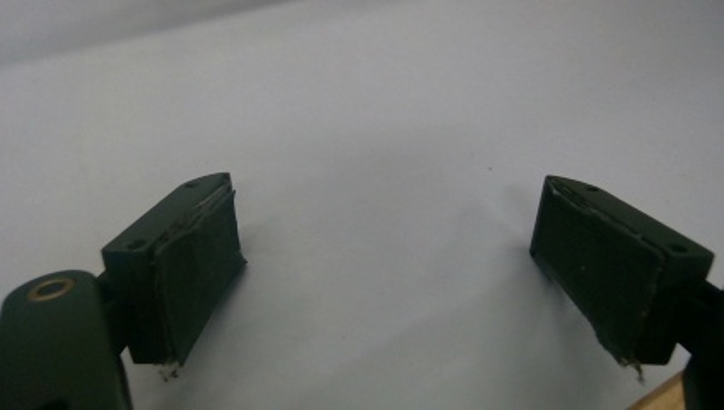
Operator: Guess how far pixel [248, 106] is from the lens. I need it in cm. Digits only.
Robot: 13.6
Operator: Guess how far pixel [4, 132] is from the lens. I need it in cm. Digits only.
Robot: 12.7
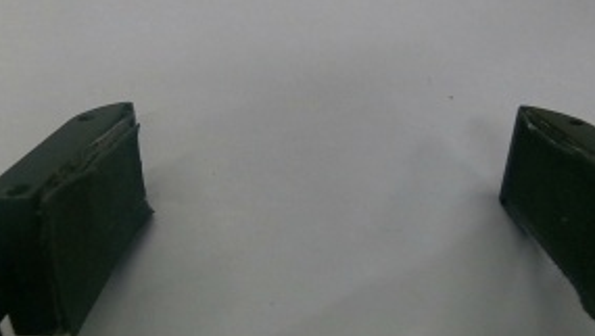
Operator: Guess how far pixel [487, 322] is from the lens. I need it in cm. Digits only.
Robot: 9.3
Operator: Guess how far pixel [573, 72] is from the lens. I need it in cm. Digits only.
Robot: 12.8
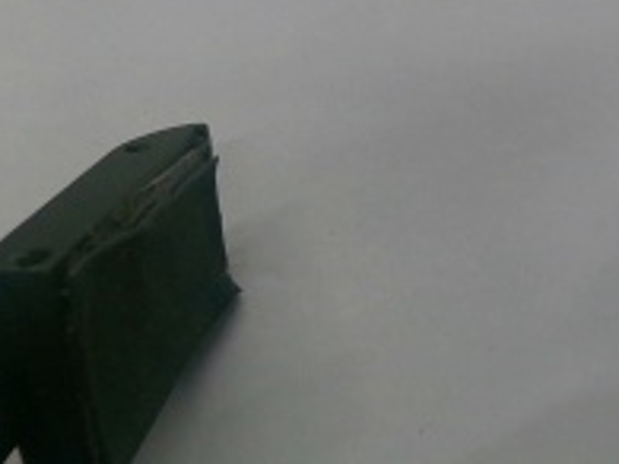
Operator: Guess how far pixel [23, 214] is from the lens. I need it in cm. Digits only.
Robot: 11.9
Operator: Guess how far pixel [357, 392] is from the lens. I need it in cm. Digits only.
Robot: 9.7
